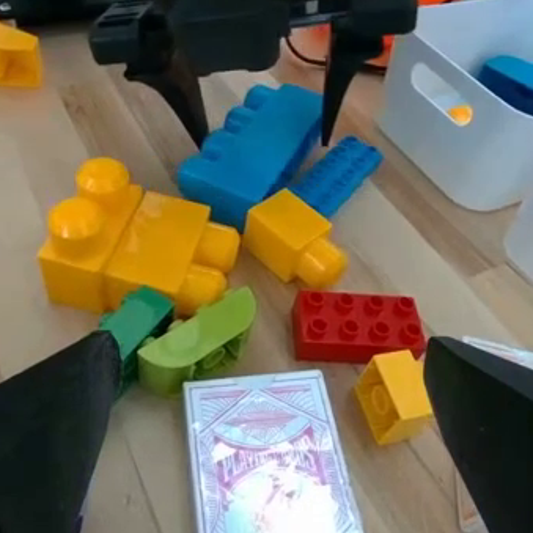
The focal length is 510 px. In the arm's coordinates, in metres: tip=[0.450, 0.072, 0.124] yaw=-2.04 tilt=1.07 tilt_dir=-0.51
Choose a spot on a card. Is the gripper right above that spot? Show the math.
Card: at (263, 445)
Spot straight below the gripper: (228, 513)
Offset right in the picture ≈ 0.015 m
Offset up in the picture ≈ 0.028 m
Picture right, in the arm's axes = (cos(yaw), sin(yaw)) = (cos(-2.04), sin(-2.04)) = (-0.452, -0.892)
Picture up, in the arm's axes = (-sin(yaw), cos(yaw)) = (0.892, -0.452)
Move = offset right × picture right + offset up × picture up = 0.015 × (-0.452, -0.892) + 0.028 × (0.892, -0.452) = (0.018, -0.026) m
New position = tip + move = (0.450, 0.072) + (0.018, -0.026) = (0.468, 0.046) m
Length of the move = √(0.018² + (-0.026)²) = 0.032 m
Lined up (within 0.02 m)? 0.032 ≥ 0.02, so no
